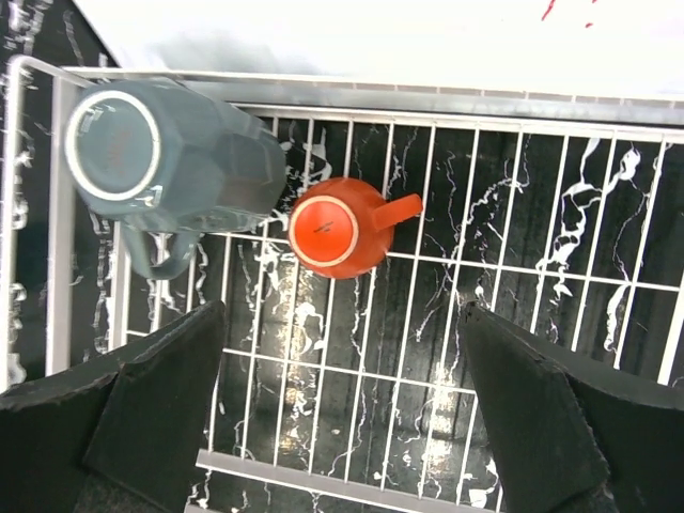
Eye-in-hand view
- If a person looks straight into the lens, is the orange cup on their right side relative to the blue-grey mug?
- No
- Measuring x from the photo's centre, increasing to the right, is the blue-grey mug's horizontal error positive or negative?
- Negative
